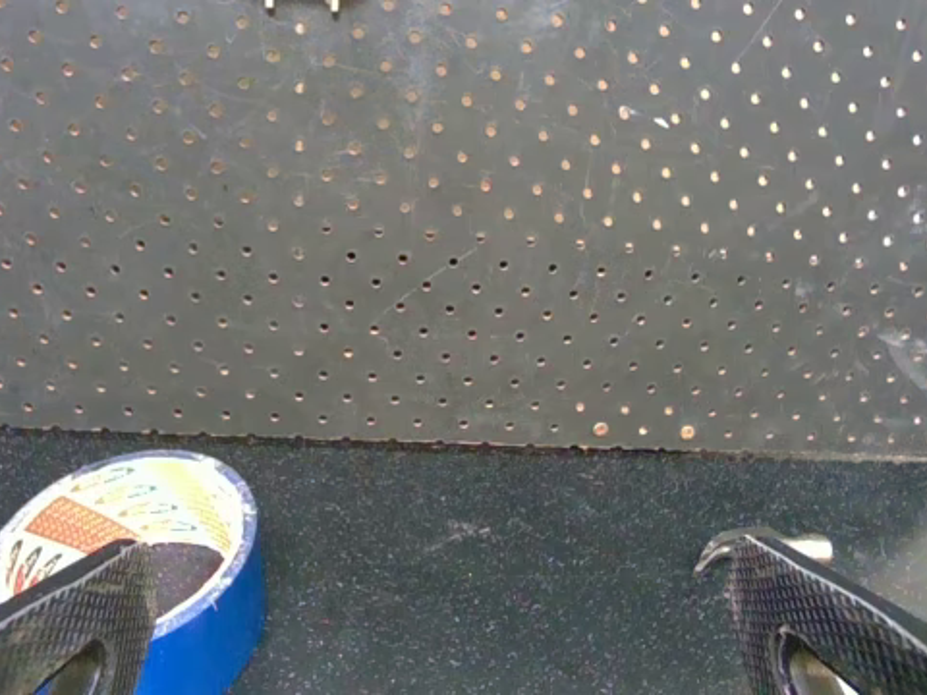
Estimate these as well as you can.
Horizontally in the photo, is the path from the tape roll located at 165,499 to the pegboard located at 547,222 to the right or to the left? -> right
Which way does the pegboard located at 547,222 have to go in the picture to reach the tape roll located at 165,499? Up or down? -> down
After a forward step of 300mm, would the gripper's fingertips sit short of the tape roll located at 165,499? Reply YES or NO. -> NO
